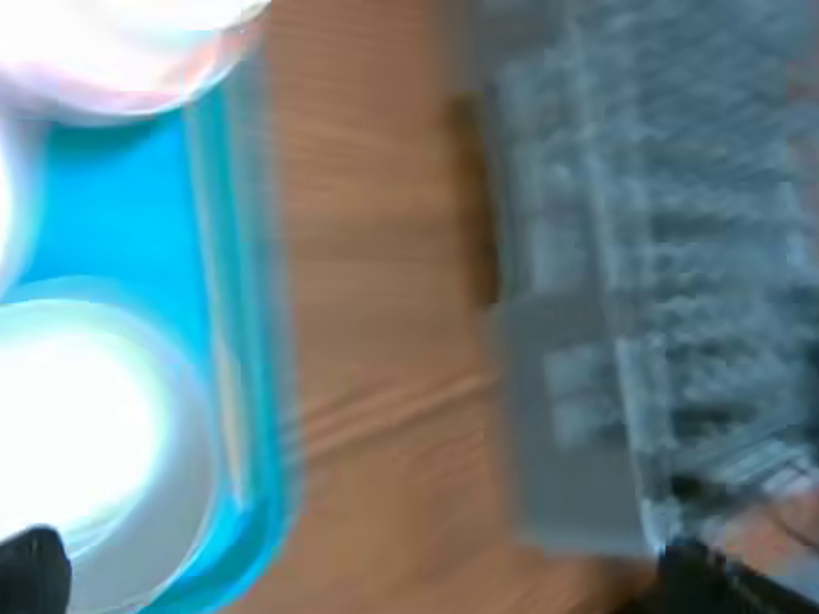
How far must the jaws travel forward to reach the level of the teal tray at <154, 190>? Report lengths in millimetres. 226 mm.
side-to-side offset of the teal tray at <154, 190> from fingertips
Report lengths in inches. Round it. Left: 4 in.
